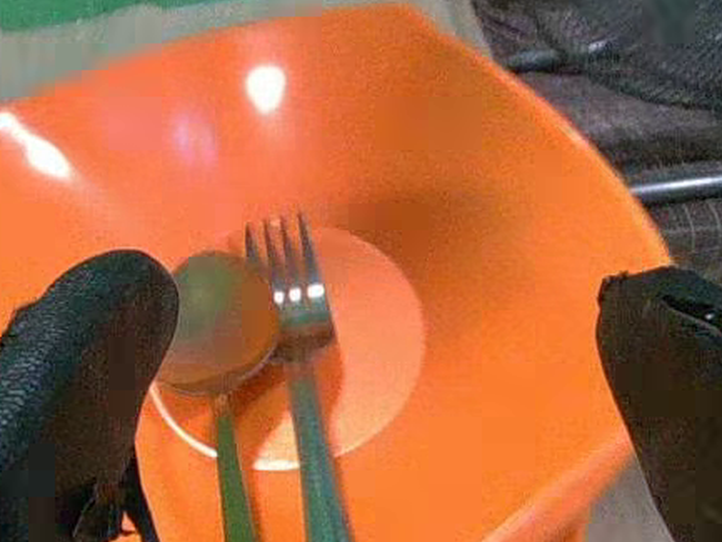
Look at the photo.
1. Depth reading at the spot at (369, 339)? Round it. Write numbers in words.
Twenty-one centimetres.
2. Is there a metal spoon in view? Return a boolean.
True
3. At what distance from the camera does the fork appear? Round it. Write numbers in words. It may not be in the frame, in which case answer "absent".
Twenty-one centimetres.
